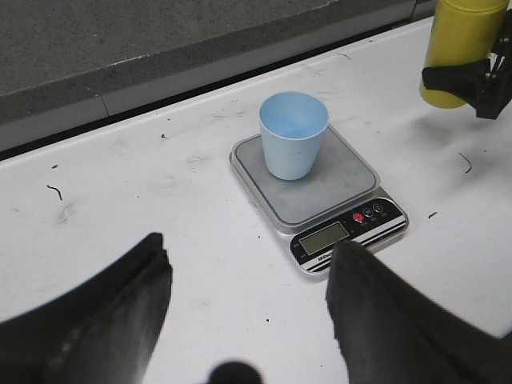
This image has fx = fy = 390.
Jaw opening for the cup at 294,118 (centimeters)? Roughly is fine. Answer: Approx. 7 centimeters
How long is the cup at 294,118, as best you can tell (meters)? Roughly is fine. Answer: Approx. 0.10 meters
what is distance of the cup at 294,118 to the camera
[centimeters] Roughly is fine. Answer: Approx. 45 centimeters
